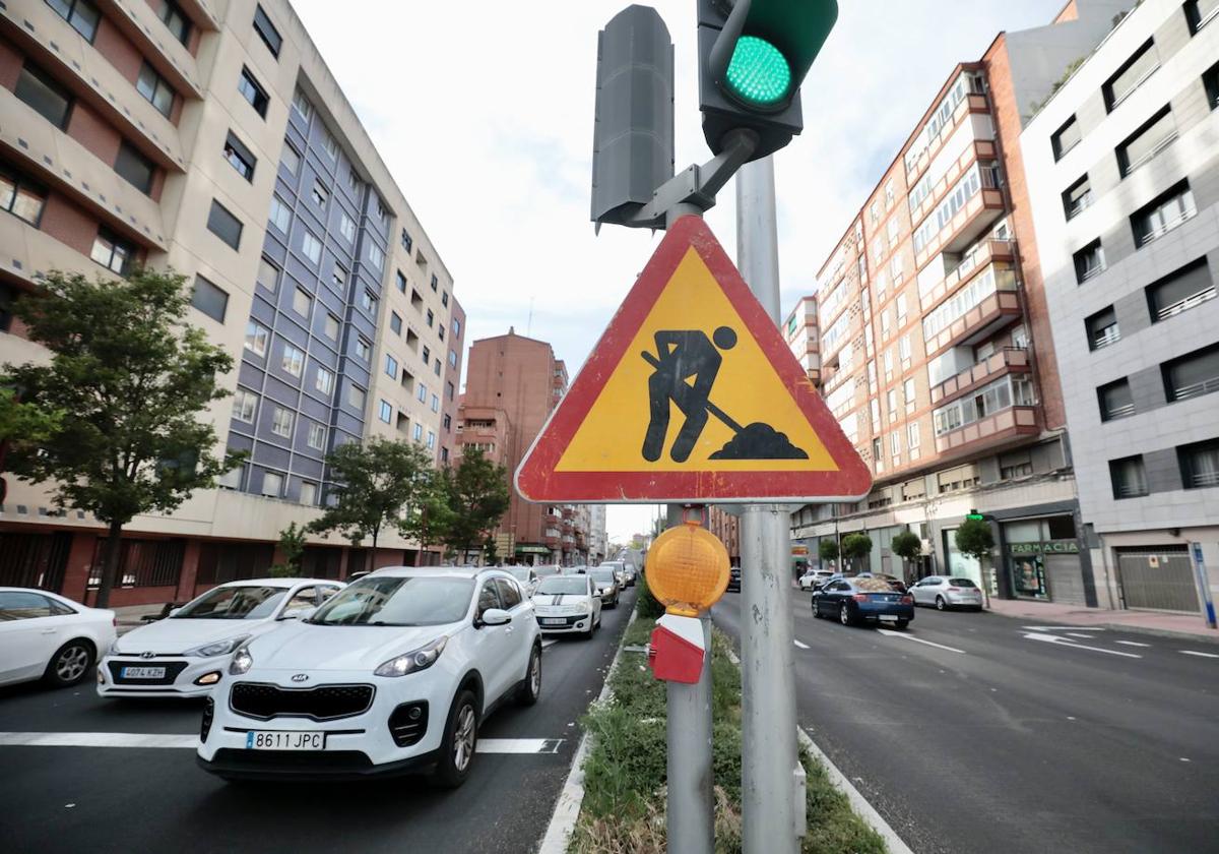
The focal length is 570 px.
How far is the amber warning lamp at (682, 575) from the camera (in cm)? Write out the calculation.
Endpoints: (687, 523), (687, 616)
True span ~ 24.0 cm
Apparent span = 616 - 523 = 93 px
Distance = focal length * true span / apparent span = 570 * 24.0 / 93 = 147.1 cm
